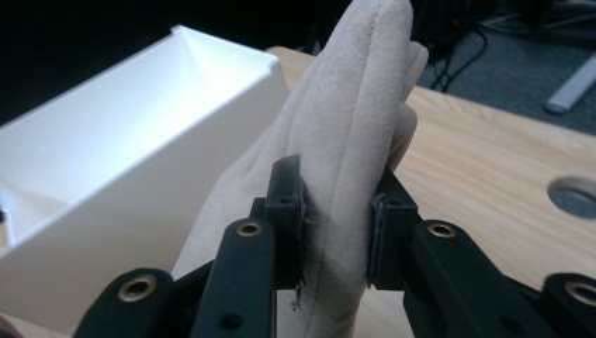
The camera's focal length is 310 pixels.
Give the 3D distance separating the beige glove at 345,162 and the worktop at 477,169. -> 11.7 in
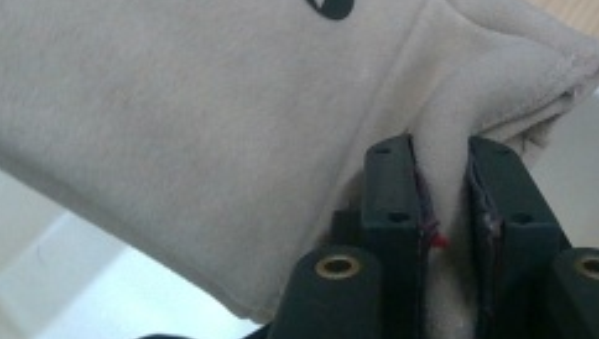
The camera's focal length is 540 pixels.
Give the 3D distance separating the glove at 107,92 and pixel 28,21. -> 0.7 in
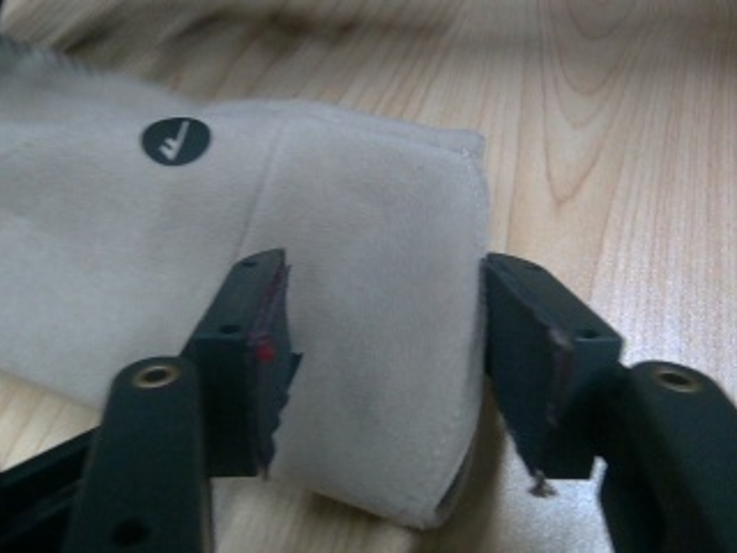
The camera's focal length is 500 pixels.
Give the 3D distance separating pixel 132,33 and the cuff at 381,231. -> 5.7 in
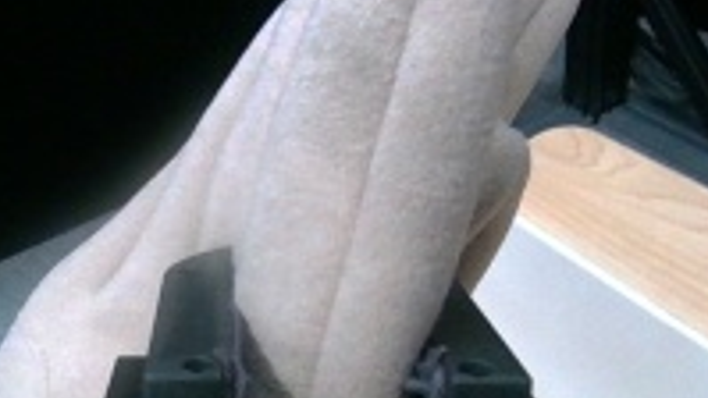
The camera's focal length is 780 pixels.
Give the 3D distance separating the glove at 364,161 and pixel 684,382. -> 7.0 in
